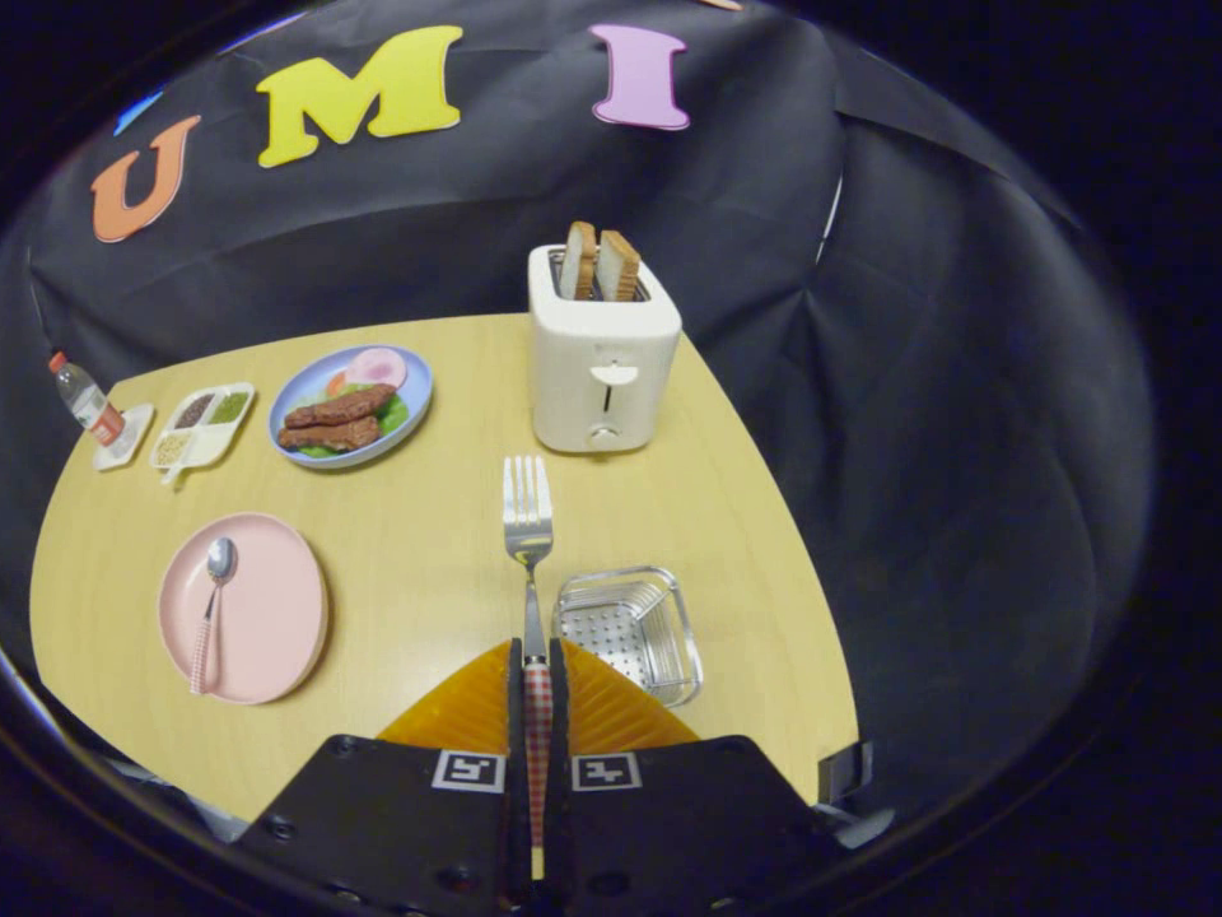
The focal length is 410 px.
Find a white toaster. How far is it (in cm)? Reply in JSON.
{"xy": [600, 341], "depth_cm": 29.5}
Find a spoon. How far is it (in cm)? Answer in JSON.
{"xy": [220, 552], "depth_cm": 29.0}
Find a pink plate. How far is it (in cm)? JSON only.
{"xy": [271, 596], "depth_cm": 28.1}
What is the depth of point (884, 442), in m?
0.562
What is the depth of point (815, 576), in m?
0.324
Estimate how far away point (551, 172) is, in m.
0.492
